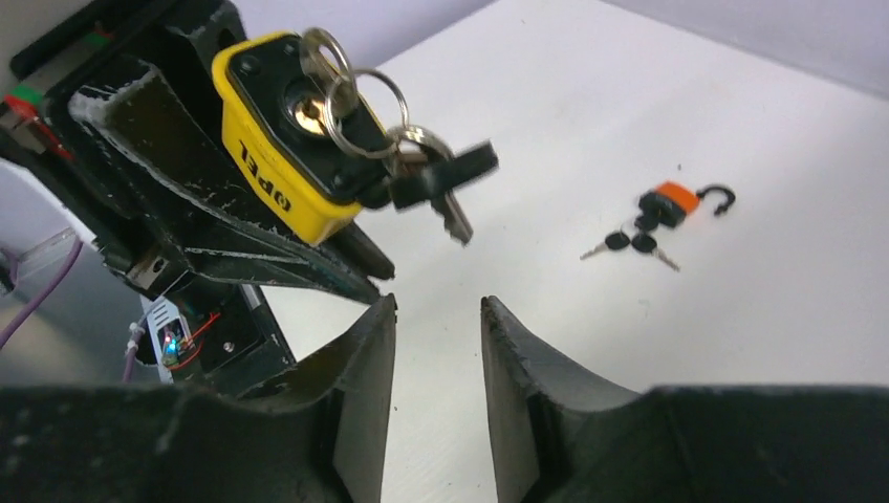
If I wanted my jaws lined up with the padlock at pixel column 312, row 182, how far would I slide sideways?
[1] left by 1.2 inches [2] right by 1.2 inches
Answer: [1]
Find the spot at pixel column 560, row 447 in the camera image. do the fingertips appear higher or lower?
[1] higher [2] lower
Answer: [1]
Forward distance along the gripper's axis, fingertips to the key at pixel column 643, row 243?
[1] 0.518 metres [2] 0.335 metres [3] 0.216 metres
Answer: [3]
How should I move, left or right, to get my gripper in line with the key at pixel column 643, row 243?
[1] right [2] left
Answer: [1]
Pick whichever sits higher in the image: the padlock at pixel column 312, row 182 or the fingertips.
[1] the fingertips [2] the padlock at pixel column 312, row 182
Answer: [2]
